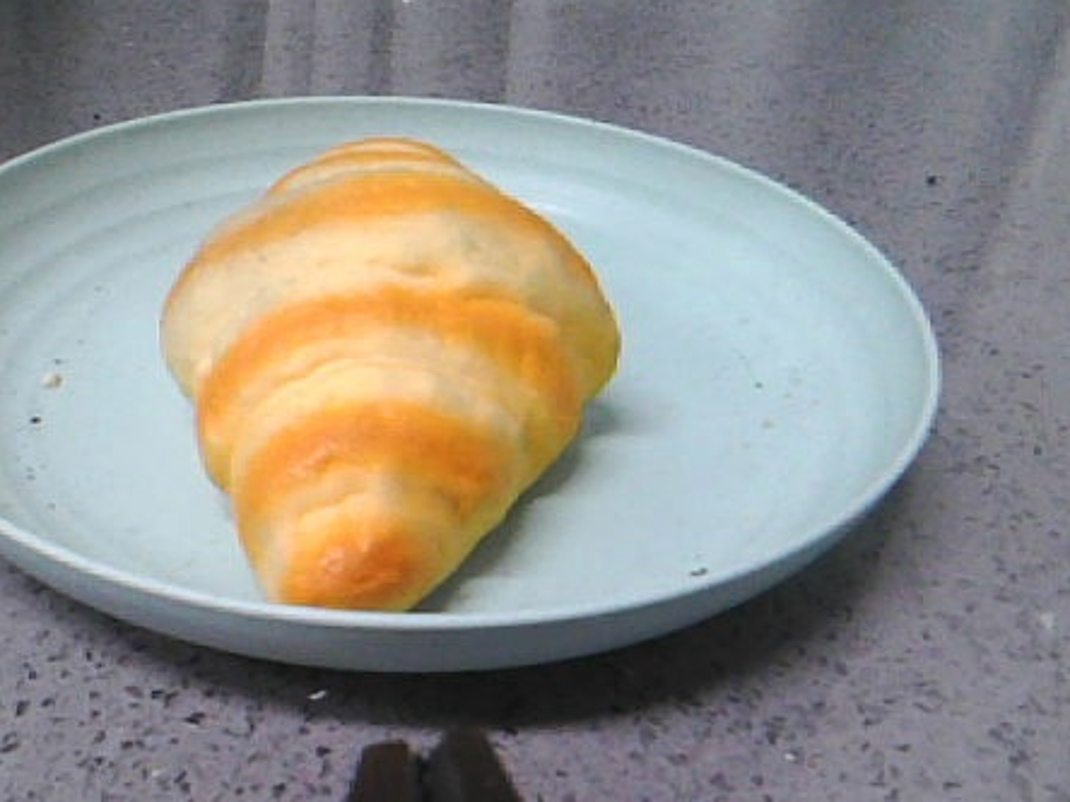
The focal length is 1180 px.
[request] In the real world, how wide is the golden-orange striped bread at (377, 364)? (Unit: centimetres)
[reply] 7.7
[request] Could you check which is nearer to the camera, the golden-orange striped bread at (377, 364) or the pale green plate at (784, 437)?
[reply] golden-orange striped bread
